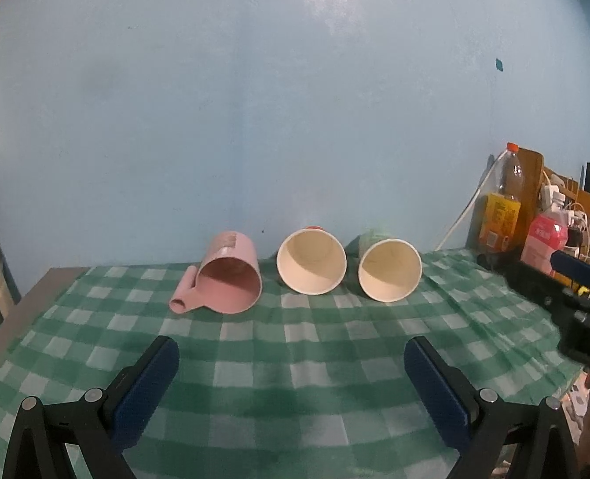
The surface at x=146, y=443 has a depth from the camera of 133 millimeters.
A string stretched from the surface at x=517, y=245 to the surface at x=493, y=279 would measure 174 millimeters.
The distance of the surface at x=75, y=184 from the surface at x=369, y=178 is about 486 millimeters.
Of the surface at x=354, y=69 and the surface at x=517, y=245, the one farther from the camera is the surface at x=517, y=245.
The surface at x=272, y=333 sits 274 millimeters from the camera.
